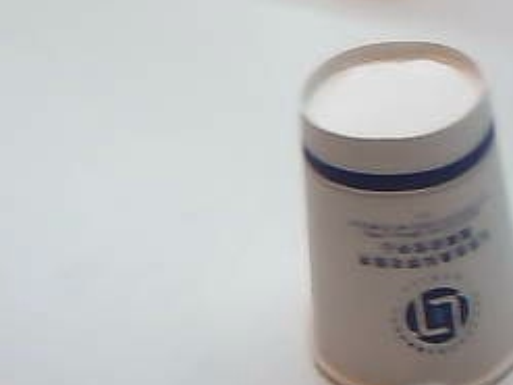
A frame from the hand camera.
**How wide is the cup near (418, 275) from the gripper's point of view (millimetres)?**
58 mm wide.

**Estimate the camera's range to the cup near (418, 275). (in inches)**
The cup near (418, 275) sits about 10.2 in away.

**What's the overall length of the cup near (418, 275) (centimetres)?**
I'd put the cup near (418, 275) at 9.9 cm.

